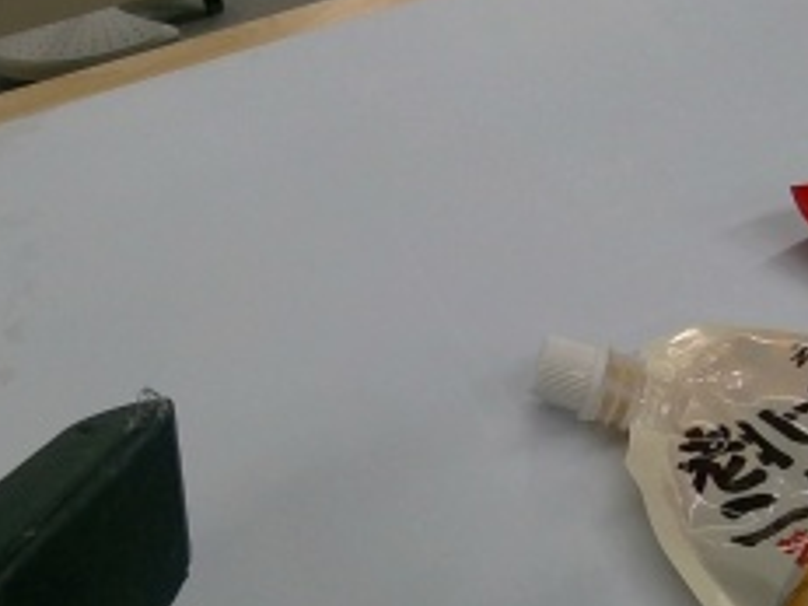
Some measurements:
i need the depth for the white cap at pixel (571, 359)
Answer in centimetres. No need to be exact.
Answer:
About 19 centimetres from the camera.
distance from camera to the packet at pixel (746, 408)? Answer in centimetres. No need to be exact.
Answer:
That's 20 centimetres.
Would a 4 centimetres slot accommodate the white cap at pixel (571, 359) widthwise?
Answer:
yes
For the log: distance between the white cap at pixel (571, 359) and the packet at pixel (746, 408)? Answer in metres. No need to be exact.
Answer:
Estimated: 0.05 metres.
